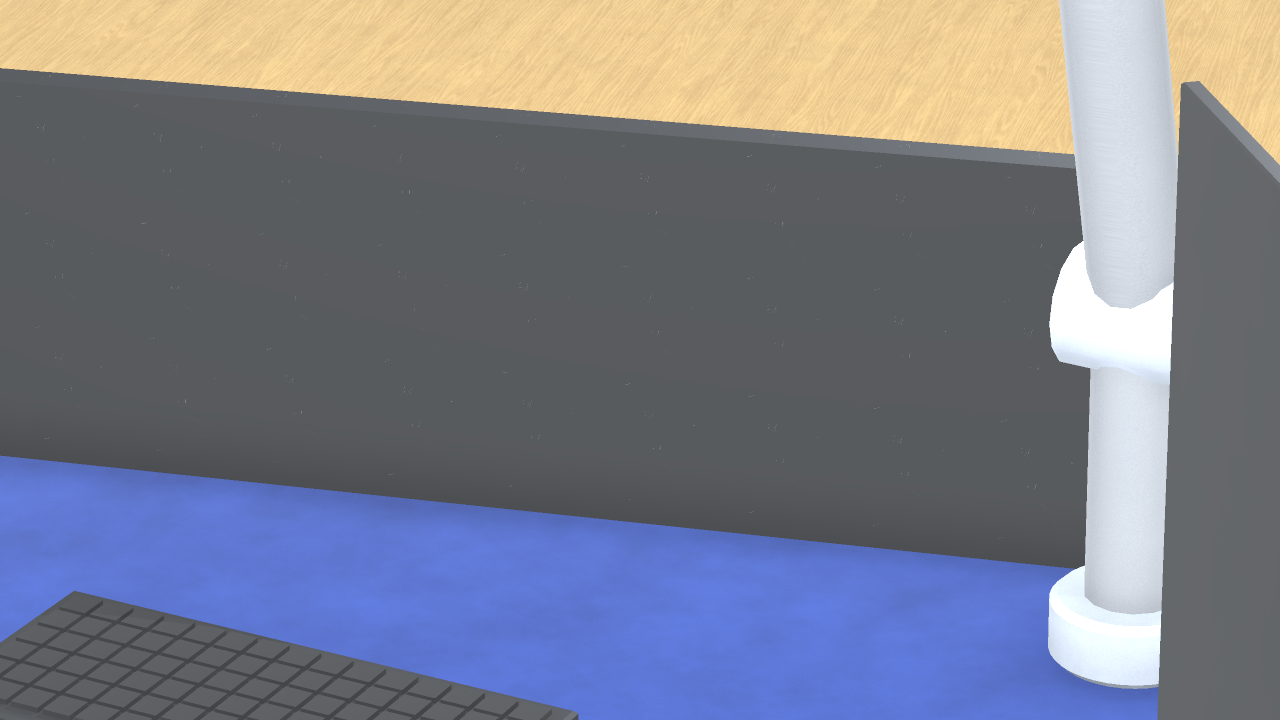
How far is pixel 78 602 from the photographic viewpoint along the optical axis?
215.8 cm

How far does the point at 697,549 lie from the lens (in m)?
2.240

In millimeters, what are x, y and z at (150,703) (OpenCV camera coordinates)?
(-241, 169, 2055)

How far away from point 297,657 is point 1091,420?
1.360ft

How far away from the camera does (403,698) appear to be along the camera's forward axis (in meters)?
2.056

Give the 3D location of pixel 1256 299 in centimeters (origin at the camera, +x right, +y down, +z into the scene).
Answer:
(23.0, -2.3, 155.5)

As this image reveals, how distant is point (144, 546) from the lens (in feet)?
7.399

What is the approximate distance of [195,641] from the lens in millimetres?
2117

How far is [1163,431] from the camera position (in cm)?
204.8

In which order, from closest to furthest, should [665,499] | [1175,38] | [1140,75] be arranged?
[1140,75]
[665,499]
[1175,38]

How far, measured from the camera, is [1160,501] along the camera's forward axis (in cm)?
206.3

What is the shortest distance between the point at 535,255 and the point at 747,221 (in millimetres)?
120

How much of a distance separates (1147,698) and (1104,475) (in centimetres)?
11.5

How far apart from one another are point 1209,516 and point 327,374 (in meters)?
0.762

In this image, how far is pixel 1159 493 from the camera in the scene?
81.14 inches

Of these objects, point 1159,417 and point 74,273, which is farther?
point 74,273

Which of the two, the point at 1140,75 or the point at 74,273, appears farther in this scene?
the point at 74,273

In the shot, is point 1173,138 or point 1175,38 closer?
point 1173,138

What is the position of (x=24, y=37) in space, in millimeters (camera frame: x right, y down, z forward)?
(-783, -410, 5306)

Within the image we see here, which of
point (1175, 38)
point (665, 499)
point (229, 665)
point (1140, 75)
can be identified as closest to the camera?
point (1140, 75)

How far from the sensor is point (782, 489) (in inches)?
88.17

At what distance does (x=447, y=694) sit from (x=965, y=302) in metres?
0.346

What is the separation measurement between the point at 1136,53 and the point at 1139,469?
23.1 cm
